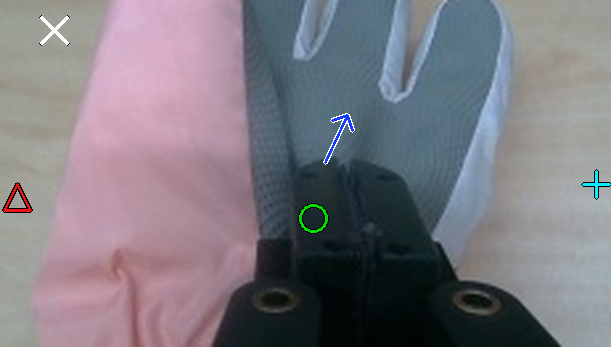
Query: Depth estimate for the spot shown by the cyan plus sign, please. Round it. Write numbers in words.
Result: Seventeen centimetres.
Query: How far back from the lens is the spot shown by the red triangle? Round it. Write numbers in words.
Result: Nineteen centimetres.
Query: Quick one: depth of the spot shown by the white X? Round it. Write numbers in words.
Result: Twenty-four centimetres.
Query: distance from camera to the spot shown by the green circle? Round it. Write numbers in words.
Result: Nine centimetres.
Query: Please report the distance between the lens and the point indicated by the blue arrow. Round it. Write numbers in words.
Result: Fifteen centimetres.
